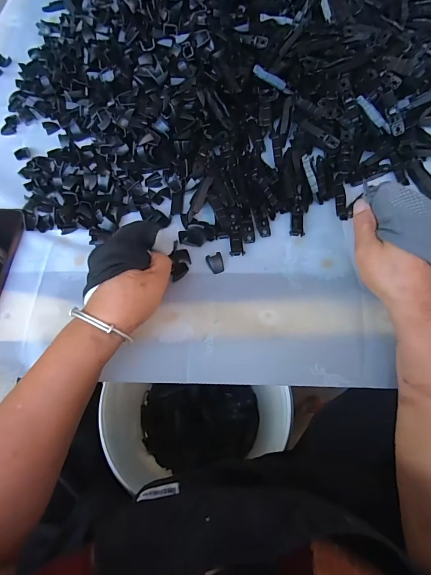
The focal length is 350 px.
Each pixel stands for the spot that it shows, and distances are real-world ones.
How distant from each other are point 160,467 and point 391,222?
64.0cm

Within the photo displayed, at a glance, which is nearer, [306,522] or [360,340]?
[306,522]

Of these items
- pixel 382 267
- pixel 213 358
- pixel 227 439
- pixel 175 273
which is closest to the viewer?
pixel 382 267

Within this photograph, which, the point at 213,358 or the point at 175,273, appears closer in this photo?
the point at 213,358

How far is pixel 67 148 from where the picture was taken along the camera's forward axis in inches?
19.06

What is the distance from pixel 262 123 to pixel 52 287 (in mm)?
358

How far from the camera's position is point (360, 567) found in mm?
239

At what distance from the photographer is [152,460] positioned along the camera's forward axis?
2.330ft

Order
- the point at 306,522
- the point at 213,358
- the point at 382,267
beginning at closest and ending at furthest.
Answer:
the point at 306,522, the point at 382,267, the point at 213,358

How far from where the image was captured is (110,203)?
0.439 metres

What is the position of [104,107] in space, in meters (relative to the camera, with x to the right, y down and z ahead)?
(-0.162, -0.263, 0.486)

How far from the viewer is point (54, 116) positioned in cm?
50.7

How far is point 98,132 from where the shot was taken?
48.2 cm

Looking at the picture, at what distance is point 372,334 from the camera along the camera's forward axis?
353 millimetres

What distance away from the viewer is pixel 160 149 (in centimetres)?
44.8

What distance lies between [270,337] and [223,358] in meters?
0.052

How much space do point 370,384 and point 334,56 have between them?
1.430 feet

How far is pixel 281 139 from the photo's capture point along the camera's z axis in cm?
47.4

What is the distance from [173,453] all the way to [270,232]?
53.3 cm

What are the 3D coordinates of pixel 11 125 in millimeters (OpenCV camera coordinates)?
(-308, -245, 506)

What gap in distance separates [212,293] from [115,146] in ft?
0.837

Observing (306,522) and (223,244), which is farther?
(223,244)

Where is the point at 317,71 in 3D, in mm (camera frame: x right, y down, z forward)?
(142, -302, 461)
